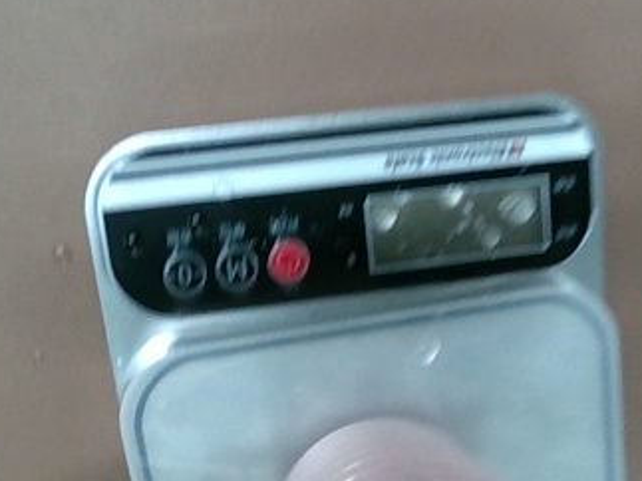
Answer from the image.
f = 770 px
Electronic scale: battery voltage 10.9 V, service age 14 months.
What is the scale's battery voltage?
10.9 V

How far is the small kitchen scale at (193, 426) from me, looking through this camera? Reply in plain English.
It's 8.5 inches away.

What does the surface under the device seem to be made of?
Unclear; a smooth brown material

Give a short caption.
Upside-down view of an electronic scale

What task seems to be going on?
Possibly weighing a pinkish object

